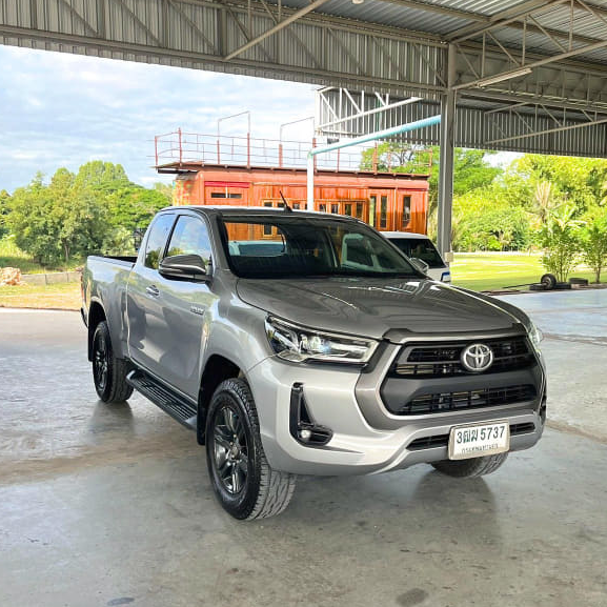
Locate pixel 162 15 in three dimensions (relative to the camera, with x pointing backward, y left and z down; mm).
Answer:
(-13369, 2653, -5427)

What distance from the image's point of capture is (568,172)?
66.8 m

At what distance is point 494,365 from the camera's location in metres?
3.39

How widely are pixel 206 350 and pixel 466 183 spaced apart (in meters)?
62.2

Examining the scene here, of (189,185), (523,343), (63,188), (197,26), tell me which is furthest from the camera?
(63,188)

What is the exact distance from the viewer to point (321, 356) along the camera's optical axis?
3.15 metres

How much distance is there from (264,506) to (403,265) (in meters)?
1.94

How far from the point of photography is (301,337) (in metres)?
3.20

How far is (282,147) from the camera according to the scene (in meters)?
23.0

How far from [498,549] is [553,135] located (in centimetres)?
2413

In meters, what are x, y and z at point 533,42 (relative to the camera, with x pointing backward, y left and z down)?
(-17.17, -5.62, -6.36)

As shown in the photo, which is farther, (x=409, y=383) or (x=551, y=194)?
(x=551, y=194)

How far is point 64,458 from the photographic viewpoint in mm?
4555

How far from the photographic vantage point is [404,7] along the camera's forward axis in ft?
48.0

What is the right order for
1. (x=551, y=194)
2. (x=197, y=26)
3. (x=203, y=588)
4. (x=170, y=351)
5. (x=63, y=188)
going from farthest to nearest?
1. (x=551, y=194)
2. (x=63, y=188)
3. (x=197, y=26)
4. (x=170, y=351)
5. (x=203, y=588)

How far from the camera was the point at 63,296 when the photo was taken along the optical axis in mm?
18901

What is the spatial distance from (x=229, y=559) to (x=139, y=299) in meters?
2.33

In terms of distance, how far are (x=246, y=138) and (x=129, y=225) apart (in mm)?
35170

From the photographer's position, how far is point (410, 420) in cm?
314

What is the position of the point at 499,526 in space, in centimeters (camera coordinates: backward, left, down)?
(-355, -99, 113)

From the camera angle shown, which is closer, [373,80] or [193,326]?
[193,326]

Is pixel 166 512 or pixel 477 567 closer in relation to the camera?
pixel 477 567

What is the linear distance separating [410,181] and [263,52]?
1106 centimetres
